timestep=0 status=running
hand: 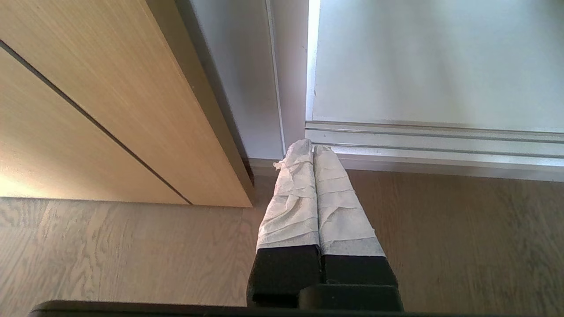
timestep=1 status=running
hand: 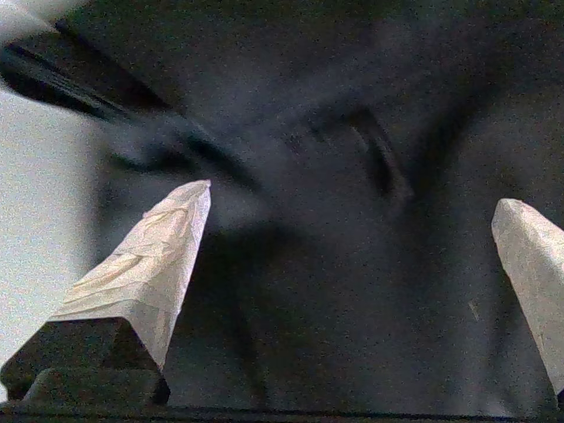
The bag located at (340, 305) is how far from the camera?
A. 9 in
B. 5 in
A
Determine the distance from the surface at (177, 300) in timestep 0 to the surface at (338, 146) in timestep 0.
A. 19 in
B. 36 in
A
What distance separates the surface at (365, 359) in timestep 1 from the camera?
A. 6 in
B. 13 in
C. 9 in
C
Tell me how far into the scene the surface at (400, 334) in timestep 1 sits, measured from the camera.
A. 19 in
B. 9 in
B
